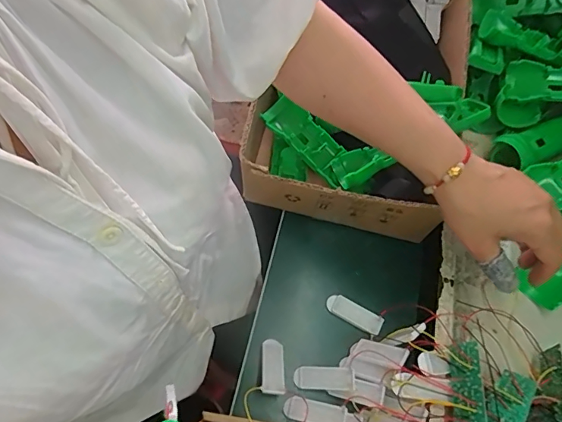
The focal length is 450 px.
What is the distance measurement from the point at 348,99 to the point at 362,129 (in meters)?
0.027

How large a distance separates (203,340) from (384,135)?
287 mm

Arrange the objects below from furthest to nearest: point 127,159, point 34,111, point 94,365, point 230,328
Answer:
1. point 230,328
2. point 94,365
3. point 127,159
4. point 34,111

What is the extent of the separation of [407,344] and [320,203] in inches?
6.00

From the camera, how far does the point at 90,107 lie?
214 millimetres

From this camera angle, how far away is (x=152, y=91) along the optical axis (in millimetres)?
249

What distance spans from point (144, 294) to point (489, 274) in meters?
0.274

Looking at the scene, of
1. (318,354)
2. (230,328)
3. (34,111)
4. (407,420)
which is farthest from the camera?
(230,328)

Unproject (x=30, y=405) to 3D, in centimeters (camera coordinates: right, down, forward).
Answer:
(-13.9, 10.8, 24.4)

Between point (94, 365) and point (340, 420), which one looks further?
point (340, 420)

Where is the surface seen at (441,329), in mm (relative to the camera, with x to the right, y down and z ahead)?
(145, 107, 419)

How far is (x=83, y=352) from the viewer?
0.255 m

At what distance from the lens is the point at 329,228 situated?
0.497 meters

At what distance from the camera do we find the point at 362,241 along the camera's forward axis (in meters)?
0.496

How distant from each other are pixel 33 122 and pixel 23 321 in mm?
97

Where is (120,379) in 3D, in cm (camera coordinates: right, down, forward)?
(-11.6, 12.2, 32.2)

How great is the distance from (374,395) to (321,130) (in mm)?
265

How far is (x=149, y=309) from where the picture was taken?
30.4 centimetres

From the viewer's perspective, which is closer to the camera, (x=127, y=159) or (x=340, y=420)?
(x=127, y=159)

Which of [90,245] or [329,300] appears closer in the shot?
[90,245]

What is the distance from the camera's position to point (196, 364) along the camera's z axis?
0.483 meters

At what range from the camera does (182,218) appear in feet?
0.956

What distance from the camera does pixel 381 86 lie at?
0.354 m
